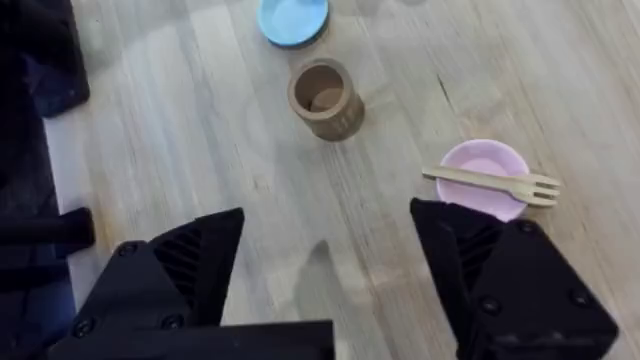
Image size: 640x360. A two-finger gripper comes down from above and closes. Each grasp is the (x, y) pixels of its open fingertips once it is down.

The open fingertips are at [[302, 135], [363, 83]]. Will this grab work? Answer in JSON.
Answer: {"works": true}

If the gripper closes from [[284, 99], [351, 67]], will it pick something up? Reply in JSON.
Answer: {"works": true}

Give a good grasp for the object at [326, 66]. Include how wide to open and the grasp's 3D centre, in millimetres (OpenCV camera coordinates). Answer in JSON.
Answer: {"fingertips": [[289, 122], [363, 82]], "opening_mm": 79, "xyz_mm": [2, -68, 344]}

